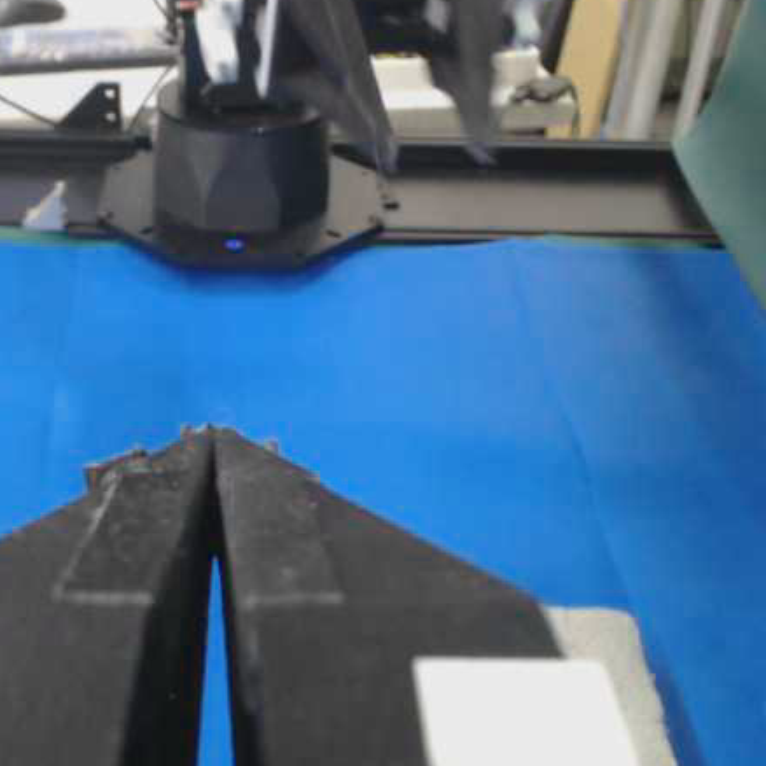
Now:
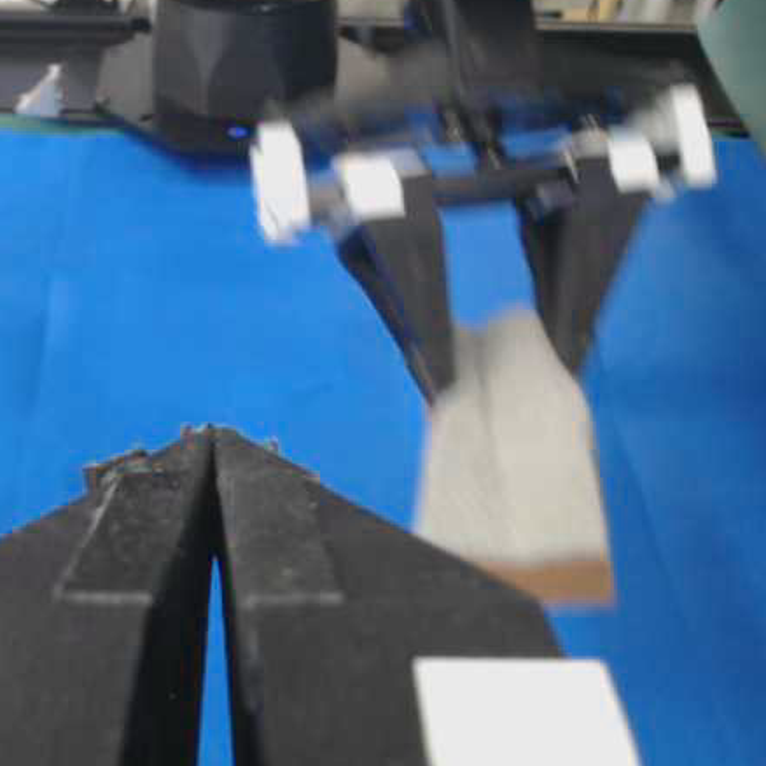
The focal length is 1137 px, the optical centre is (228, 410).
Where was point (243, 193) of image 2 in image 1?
[240, 302]
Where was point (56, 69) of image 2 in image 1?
[62, 184]
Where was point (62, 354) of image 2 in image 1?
[64, 455]
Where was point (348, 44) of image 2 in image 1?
[340, 161]
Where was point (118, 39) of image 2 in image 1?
[120, 156]
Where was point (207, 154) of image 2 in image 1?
[205, 265]
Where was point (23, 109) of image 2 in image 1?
[29, 222]
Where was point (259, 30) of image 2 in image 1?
[254, 149]
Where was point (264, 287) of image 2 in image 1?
[260, 392]
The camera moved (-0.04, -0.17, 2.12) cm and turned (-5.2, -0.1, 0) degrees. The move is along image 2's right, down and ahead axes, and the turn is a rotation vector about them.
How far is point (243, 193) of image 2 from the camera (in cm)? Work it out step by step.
Match in image 1: (240, 302)
Lens distortion: small
Without the rotation = (240, 302) rotated by (5.2, 0.1, 0) degrees = (242, 197)
Shift in y = 197 - 193 = 4 px, too small to triangulate
Depth ≈ 70.2 cm
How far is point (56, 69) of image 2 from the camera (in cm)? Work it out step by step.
Match in image 1: (62, 184)
Lens distortion: small
Without the rotation = (62, 184) rotated by (5.2, 0.1, 0) degrees = (60, 75)
Shift in y = 75 - 69 = 6 px, too small to triangulate
Depth ≈ 81.3 cm
